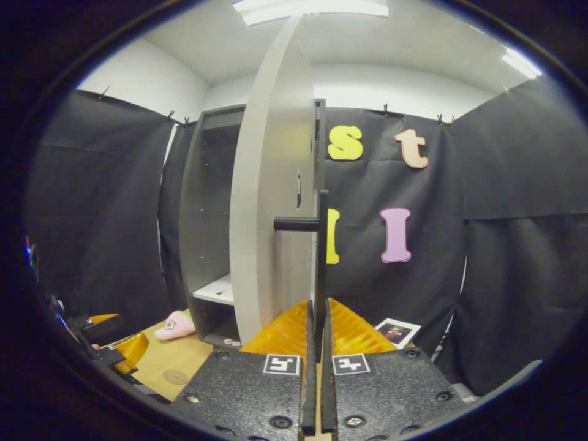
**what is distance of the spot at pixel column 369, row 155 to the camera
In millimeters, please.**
825 mm

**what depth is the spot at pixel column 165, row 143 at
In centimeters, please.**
88.5 cm

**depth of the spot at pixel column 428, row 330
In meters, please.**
0.640 m

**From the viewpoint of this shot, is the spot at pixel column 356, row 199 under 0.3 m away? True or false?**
false

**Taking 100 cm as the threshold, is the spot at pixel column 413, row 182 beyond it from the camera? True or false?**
false

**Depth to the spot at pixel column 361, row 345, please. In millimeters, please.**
67 mm

